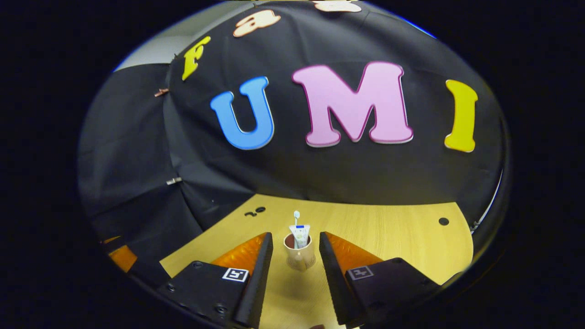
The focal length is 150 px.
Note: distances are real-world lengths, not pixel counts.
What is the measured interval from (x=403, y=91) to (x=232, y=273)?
56.4 cm

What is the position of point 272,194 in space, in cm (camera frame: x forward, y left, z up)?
(81.0, 12.0, -16.9)

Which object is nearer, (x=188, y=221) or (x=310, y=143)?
(x=310, y=143)

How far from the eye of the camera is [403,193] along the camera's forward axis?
18.50 inches

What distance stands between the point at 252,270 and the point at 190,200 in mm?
1031

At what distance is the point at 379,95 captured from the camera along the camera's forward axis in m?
0.34

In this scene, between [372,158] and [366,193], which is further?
[366,193]

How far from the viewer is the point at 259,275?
71 mm

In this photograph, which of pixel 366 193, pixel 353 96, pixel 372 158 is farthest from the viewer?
pixel 366 193

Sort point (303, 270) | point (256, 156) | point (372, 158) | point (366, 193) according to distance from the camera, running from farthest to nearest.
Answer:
point (256, 156), point (366, 193), point (372, 158), point (303, 270)

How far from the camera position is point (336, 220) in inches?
21.34

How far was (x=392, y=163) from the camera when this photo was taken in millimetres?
432

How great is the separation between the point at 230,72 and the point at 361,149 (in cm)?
64.5

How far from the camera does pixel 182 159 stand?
2.471 feet

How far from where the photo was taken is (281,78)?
42.2cm

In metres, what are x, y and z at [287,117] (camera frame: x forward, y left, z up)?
(0.495, 0.020, 0.207)

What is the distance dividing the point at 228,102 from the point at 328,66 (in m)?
0.43

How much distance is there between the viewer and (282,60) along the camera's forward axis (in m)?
0.38

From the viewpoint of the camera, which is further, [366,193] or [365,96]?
[366,193]

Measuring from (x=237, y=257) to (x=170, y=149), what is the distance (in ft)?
3.25

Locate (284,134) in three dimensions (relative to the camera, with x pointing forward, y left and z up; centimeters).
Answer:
(53.8, 3.3, 14.7)

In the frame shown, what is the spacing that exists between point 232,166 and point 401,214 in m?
0.88

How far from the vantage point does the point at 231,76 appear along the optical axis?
47.0 cm
